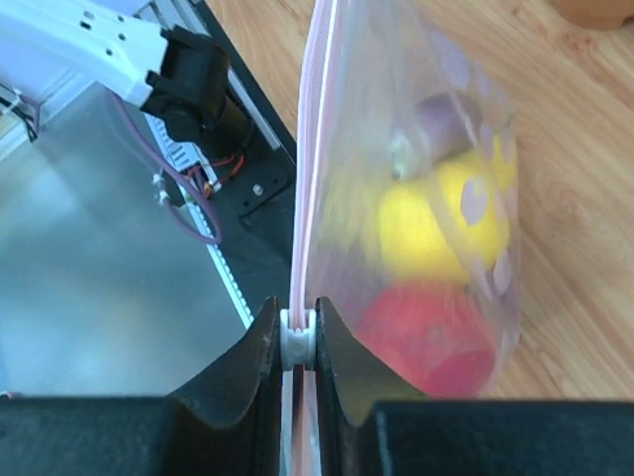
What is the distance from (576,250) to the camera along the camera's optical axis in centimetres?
41.6

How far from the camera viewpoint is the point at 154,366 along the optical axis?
0.53 meters

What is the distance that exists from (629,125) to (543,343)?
20.2 cm

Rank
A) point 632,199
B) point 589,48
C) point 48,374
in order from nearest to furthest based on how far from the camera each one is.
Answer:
point 632,199 < point 589,48 < point 48,374

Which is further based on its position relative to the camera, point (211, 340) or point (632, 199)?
point (211, 340)

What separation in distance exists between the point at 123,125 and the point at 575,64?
0.54 m

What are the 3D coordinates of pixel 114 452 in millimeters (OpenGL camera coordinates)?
(-13, -13, -31)

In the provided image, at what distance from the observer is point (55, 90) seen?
745mm

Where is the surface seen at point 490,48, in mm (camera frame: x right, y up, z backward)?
(173, 189, -505)

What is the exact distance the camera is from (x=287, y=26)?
61.8 cm

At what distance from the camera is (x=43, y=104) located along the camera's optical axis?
748mm

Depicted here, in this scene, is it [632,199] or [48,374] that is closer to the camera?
[632,199]

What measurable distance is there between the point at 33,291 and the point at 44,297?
2.6 cm

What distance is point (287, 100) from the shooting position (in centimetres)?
58.1

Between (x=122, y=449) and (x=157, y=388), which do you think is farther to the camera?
(x=157, y=388)

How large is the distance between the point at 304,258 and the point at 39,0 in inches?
15.83

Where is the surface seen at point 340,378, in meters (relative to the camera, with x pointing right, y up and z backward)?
(0.004, -0.024, -0.086)

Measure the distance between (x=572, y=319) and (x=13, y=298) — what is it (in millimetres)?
647

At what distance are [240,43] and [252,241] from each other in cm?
27.6

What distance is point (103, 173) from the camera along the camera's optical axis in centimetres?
65.3

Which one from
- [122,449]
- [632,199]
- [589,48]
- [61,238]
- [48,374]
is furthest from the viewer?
[61,238]

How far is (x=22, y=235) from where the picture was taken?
26.56 inches

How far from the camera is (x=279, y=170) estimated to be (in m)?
0.55
